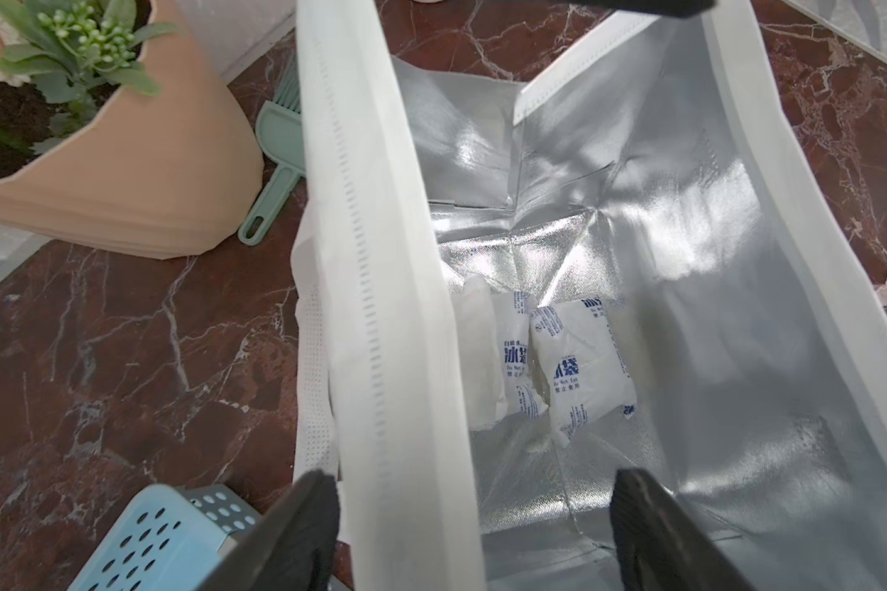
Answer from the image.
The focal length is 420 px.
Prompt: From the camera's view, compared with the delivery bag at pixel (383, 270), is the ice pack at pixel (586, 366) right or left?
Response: right

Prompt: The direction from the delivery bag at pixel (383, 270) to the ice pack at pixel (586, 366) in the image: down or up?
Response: down

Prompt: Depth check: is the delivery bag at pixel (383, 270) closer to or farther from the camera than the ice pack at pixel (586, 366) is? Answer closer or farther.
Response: closer

